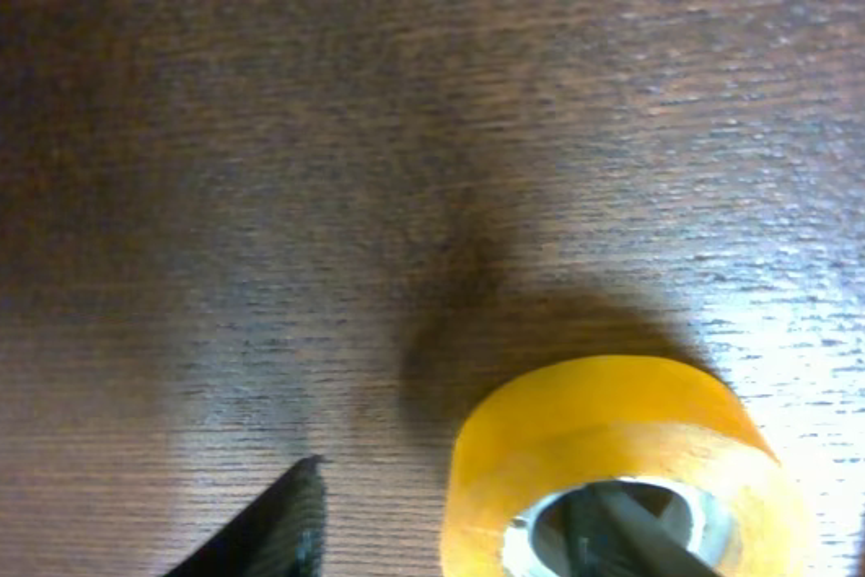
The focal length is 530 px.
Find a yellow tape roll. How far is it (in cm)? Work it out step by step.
Position in the image: (601, 418)
Edges: (452, 471), (782, 471)
Size in pixels = 782 - 452 = 330 px
Physical size ~ 4.9 cm
Depth = focal length * physical size / size in pixels = 530 * 4.9 / 330 = 7.9 cm
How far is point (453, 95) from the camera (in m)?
0.076
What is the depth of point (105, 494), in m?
0.116
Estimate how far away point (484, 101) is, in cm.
7.6
